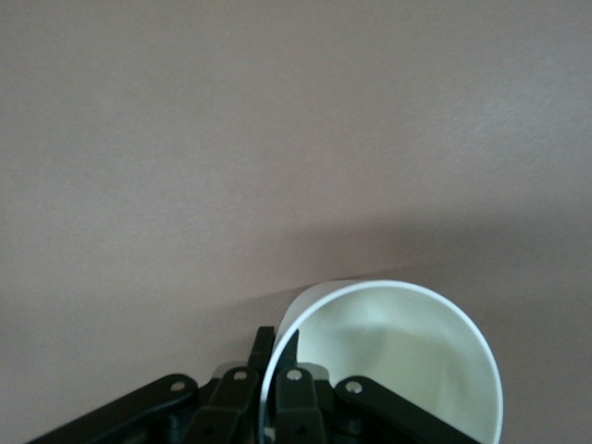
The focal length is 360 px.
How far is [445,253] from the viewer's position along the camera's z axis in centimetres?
18.9

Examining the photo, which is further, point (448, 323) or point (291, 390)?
point (448, 323)

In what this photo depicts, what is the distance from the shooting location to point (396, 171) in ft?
0.618

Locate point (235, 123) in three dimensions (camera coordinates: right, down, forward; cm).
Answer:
(-3.4, -5.5, 19.0)

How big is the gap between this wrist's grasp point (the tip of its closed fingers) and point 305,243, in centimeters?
6.1

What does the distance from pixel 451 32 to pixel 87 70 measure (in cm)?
19.5

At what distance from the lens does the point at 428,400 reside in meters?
0.162

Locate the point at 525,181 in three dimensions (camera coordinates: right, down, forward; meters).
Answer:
(0.119, -0.023, 0.187)

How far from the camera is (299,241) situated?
19.1 centimetres

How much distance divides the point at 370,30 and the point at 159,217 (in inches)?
5.90

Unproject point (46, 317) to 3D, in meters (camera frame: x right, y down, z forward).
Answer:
(-0.139, 0.050, 0.195)

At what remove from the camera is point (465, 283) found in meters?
0.189

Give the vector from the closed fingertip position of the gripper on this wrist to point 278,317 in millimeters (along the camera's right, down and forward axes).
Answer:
(0, -13, 27)

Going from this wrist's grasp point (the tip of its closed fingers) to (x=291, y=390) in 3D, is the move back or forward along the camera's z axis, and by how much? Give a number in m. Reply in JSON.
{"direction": "back", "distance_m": 0.053}

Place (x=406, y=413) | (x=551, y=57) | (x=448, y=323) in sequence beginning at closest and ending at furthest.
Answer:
(x=406, y=413)
(x=448, y=323)
(x=551, y=57)

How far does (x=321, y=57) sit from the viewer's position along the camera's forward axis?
188 mm

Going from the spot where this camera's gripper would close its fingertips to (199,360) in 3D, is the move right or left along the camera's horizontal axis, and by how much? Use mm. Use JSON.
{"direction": "left", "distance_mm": 44}

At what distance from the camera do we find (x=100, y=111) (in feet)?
0.631

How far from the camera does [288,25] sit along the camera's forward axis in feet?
0.618

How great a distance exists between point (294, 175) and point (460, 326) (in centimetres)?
10.6

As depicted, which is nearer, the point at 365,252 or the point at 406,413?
the point at 406,413

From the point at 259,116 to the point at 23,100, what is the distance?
12.9 cm

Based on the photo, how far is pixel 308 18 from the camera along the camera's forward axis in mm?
188

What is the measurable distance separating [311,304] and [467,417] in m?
0.077

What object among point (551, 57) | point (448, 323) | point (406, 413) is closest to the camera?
point (406, 413)

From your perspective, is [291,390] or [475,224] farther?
[475,224]

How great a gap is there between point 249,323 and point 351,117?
12.3 centimetres
